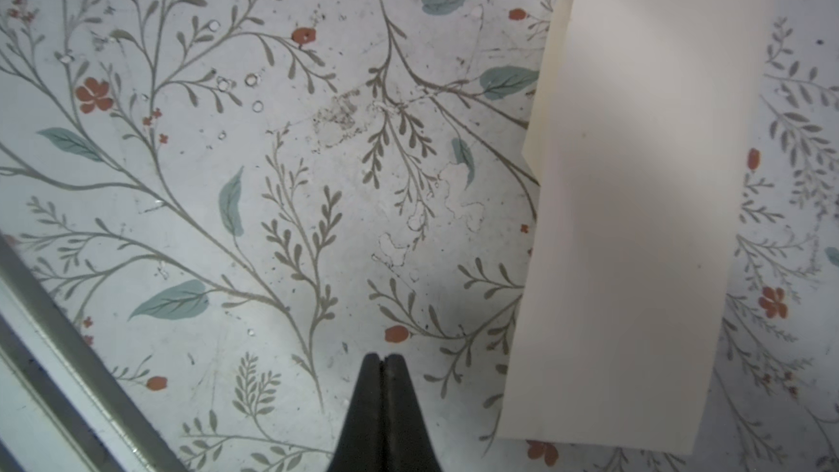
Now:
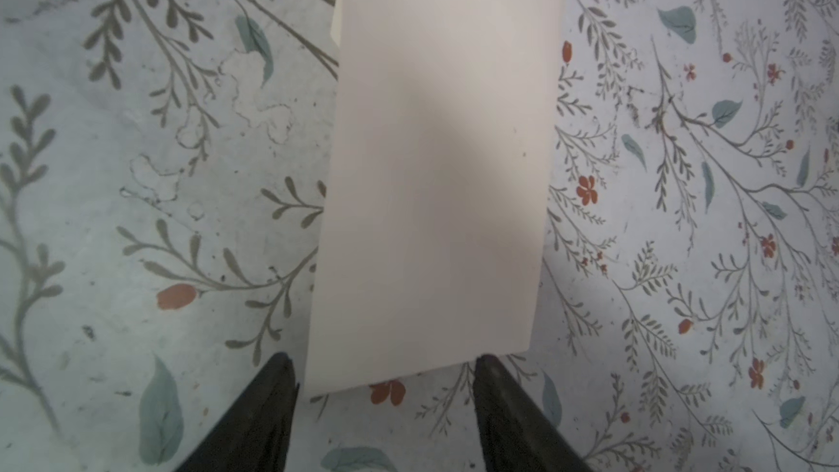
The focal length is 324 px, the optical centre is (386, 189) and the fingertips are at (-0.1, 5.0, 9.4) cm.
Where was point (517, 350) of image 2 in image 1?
[677, 451]
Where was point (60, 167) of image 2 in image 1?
[342, 237]
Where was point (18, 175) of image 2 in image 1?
[321, 240]
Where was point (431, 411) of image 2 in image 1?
out of view
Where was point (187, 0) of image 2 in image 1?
[423, 128]
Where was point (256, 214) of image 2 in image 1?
[453, 283]
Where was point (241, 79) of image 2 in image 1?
[451, 183]
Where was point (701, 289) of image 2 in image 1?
out of view
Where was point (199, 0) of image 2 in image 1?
[430, 128]
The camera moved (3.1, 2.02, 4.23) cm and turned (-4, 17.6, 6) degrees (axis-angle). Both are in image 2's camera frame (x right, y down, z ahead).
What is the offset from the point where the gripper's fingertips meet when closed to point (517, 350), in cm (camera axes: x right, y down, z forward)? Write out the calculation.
In image 1: (677, 451)
Lens distortion: small
Without the rotation = (677, 451) rotated by (4, -17.6, -6) degrees = (542, 352)
Parallax in x = 542 - 517 = 25 px
Pixels from centre = 542 - 386 = 156 px
Depth = (focal length * move right - pixels from centre * move ahead) / parallax = (324 * 3.1 - 156 * 4.23) / 25 = (1004.4 - 659.88) / 25 = 344.52 / 25 = 13.8 cm
Right of the camera: about 5.6 cm
Down from the camera: about 6.4 cm
Offset = (right, down, depth) - fingertips = (5.6, 6.4, 13.8) - (-0.1, 5.0, 9.4) = (5.7, 1.4, 4.4) cm
Between the fingers? no
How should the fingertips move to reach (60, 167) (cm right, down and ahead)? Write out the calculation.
In image 1: (342, 237)
Lens distortion: small
Without the rotation = (342, 237) rotated by (4, -17.6, -6) degrees = (238, 228)
Parallax in x = 238 - 60 = 178 px
Pixels from centre = 238 - 386 = -148 px
Depth = (focal length * move right - pixels from centre * move ahead) / parallax = (324 * 3.1 - (-148) * 4.23) / 178 = (1004.4 - (-626.04)) / 178 = 1630.44 / 178 = 9.2 cm
Right of the camera = (x - centre x) * depth / focal length = (60 - 386) * 9.2 / 324 = -9.3 cm
Down from the camera = (y - centre y) * depth / focal length = (167 - 189) * 9.2 / 324 = -0.6 cm
Offset = (right, down, depth) - fingertips = (-9.3, -0.6, 9.2) - (-0.1, 5.0, 9.4) = (-9.2, -5.6, -0.2) cm
Between the fingers? no
